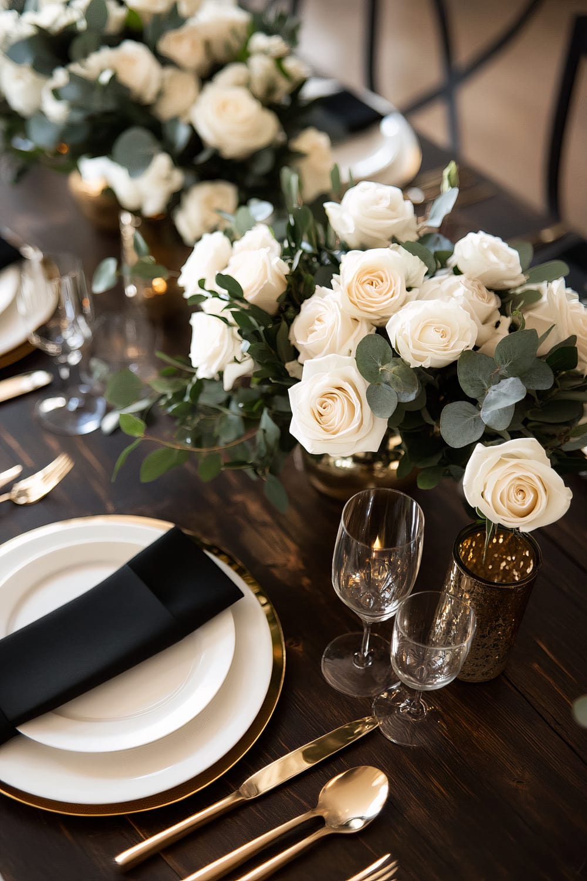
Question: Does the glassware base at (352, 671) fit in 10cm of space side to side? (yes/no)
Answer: Yes

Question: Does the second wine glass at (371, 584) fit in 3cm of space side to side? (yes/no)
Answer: No

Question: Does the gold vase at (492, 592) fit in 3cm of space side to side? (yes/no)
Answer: No

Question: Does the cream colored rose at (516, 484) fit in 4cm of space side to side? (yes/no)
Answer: No

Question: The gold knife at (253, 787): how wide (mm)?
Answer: 16mm

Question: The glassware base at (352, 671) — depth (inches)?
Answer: 45.2in

